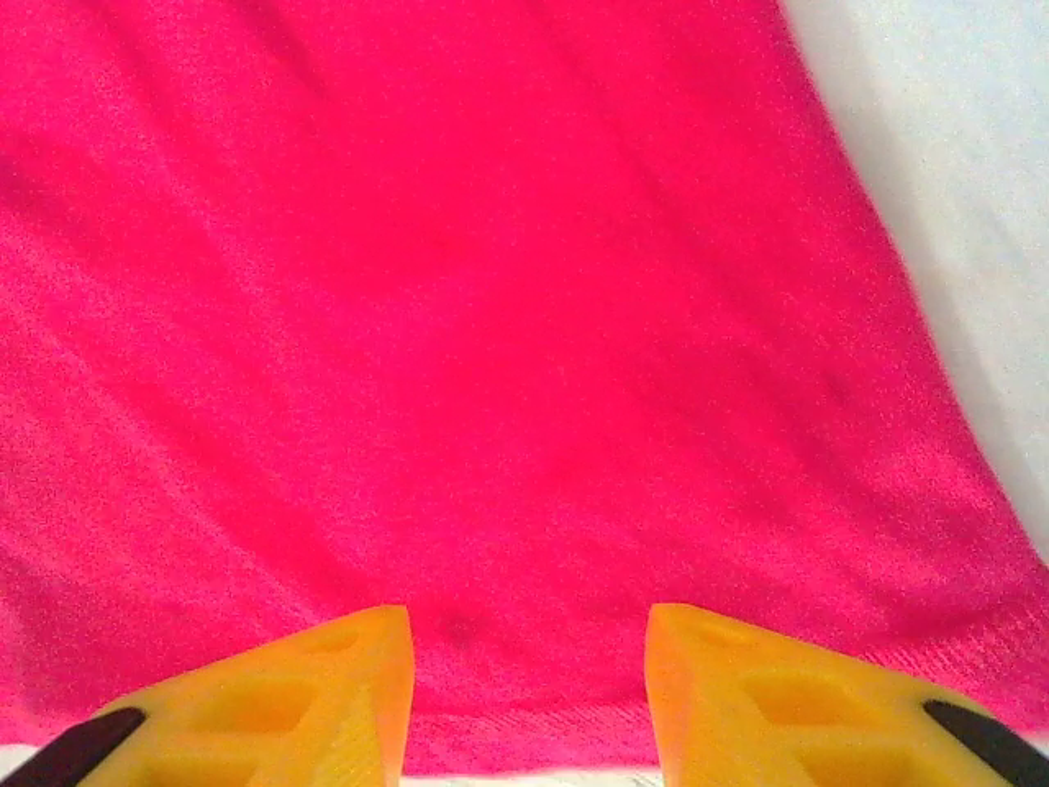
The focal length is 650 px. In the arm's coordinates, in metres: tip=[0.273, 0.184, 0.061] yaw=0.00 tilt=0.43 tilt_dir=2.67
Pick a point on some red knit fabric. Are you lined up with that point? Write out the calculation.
Red knit fabric: at (497, 315)
Going straight down, the gripper lands at: (615, 498)
Offset right in the picture ≈ -0.026 m
Offset up in the picture ≈ 0.038 m
Picture right, in the arm's axes = (cos(yaw), sin(yaw)) = (cos(0.00), sin(0.00)) = (1.000, 0.000)
Picture up, in the arm's axes = (-sin(yaw), cos(yaw)) = (0.000, 1.000)
Move = offset right * picture right + offset up * picture up = -0.026 * (1.000, 0.000) + 0.038 * (0.000, 1.000) = (-0.026, 0.038) m
New position = tip + move = (0.273, 0.184) + (-0.026, 0.038) = (0.247, 0.222) m
Distance to move = sqrt((-0.026)^2 + 0.038^2) = 0.046 m
Lined up (within 0.02 m)? 0.046 >= 0.02, so no
